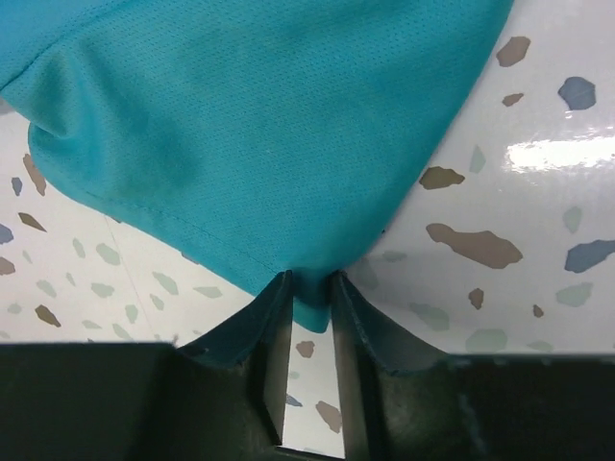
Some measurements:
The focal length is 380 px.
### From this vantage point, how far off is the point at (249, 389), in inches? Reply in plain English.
The depth of the point at (249, 389) is 2.6 in.

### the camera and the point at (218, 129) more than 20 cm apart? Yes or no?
No.

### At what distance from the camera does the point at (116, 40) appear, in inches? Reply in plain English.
Measured from the camera, the point at (116, 40) is 4.8 in away.

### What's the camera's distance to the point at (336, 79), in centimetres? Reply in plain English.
The distance from the camera to the point at (336, 79) is 11.3 cm.

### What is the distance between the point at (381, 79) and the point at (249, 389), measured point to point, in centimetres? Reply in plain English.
The distance from the point at (381, 79) to the point at (249, 389) is 8.9 cm.

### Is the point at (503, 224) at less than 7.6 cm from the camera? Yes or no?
No.

